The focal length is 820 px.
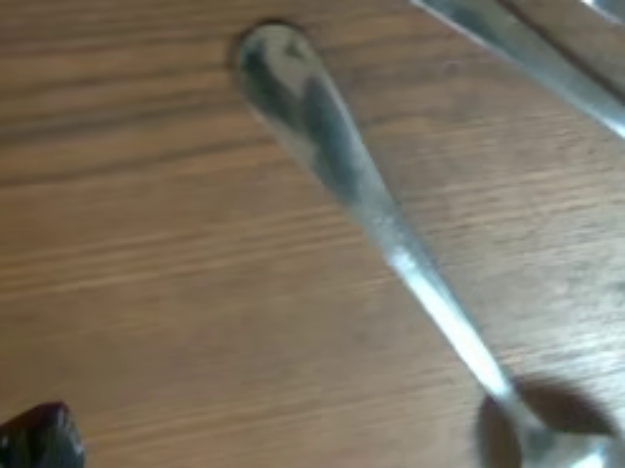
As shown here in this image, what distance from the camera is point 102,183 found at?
20.0 cm

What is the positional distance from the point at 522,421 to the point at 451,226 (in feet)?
0.209

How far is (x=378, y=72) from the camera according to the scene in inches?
7.55

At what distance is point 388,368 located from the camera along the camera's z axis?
22.3 cm

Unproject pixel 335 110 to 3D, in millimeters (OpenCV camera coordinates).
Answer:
(6, -29, 195)

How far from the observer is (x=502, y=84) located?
19.4 centimetres

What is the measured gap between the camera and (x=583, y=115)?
0.198 m

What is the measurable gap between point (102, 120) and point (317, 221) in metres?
0.054

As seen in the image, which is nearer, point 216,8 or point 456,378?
point 216,8

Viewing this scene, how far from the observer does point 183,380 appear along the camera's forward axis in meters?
0.221

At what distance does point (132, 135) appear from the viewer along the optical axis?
19.5 cm

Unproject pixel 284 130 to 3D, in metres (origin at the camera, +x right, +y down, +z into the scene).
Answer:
(-0.006, -0.025, 0.196)

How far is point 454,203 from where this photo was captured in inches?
8.09

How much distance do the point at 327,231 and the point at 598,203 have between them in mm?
71

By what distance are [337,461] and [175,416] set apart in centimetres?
4.5

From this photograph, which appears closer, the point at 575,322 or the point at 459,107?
the point at 459,107

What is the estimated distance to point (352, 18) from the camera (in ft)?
0.612

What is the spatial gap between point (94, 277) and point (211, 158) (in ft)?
0.130

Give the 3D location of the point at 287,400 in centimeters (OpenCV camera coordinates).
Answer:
(-0.5, 4.3, 22.5)

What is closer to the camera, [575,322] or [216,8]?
[216,8]
